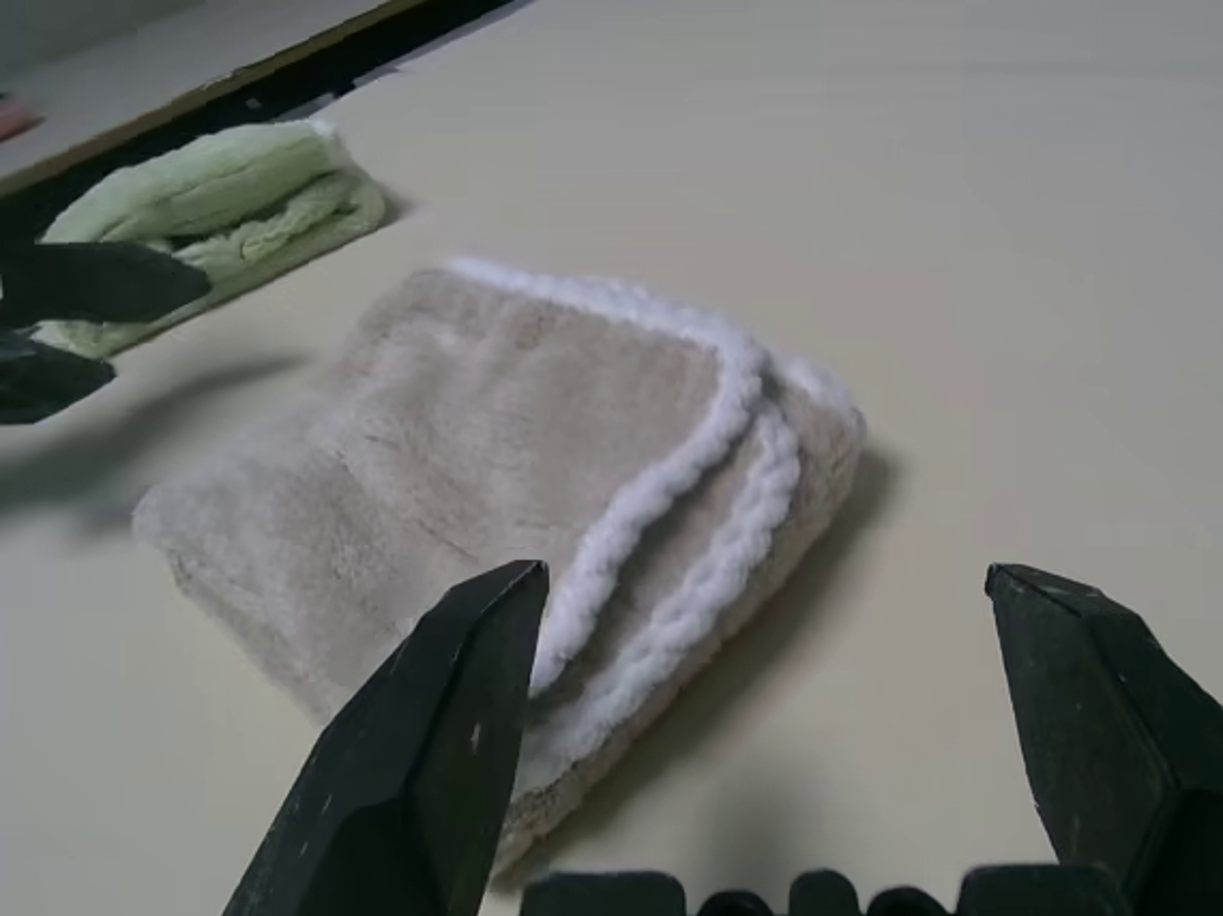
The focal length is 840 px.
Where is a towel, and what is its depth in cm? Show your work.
Location: (249, 202)
Endpoints: (161, 157), (226, 297)
Apparent span = sqrt((226 - 161)^2 + (297 - 157)^2) = 154 px
Physical span ≈ 7.7 cm
Distance from the camera = focal length * physical span / apparent span = 840 * 7.7 / 154 = 42.0 cm
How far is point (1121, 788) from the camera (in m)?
0.083
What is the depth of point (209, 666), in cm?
21.2
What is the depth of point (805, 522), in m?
0.176
